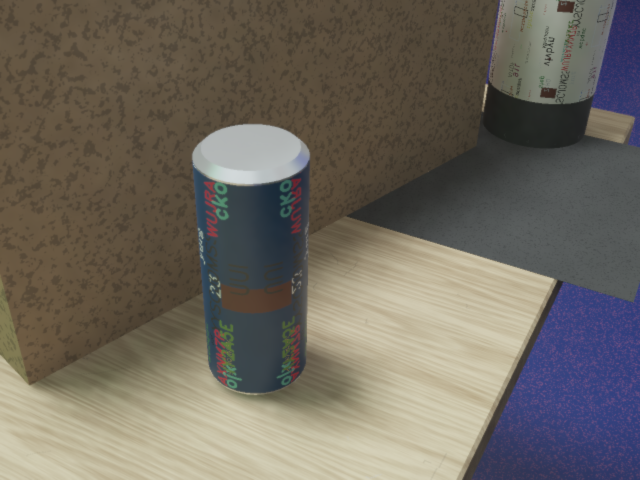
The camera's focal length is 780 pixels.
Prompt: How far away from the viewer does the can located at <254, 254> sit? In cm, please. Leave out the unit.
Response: 35.1

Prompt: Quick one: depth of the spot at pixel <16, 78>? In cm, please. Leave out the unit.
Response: 33.1

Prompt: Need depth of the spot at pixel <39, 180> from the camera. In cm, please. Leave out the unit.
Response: 36.0

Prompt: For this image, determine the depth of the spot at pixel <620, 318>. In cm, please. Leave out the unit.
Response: 142.3

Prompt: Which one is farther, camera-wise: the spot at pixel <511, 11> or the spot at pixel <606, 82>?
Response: spot at pixel <606, 82>

